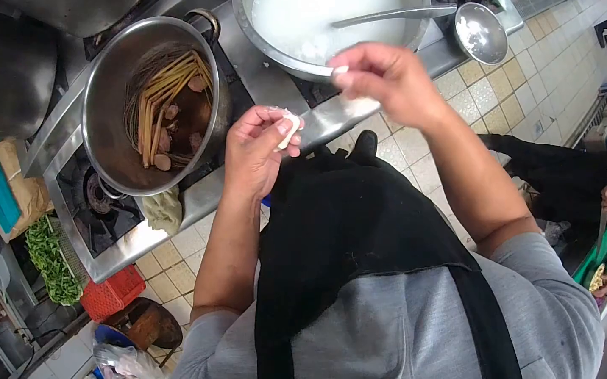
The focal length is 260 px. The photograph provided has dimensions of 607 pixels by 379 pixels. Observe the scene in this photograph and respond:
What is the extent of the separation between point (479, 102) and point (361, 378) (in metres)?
1.653

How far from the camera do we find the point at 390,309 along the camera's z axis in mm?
178

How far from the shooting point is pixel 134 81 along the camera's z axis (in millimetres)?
457

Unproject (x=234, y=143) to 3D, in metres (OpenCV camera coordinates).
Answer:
(-0.086, -0.056, 0.314)

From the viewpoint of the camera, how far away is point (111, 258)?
61.2 centimetres

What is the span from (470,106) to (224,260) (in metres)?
1.555

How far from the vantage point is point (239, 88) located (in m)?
0.536

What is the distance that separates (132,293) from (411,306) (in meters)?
1.815

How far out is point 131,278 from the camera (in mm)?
1403

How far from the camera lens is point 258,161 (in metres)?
0.306

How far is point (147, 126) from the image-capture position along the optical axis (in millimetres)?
490

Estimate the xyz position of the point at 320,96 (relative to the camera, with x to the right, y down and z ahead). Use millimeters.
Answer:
(37, -201, 540)

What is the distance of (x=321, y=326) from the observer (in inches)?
7.26

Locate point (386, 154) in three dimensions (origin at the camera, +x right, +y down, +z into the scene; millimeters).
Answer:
(446, -184, 1341)

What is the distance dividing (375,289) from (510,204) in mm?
223

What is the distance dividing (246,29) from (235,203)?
271 mm

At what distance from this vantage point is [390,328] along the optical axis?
0.531 feet
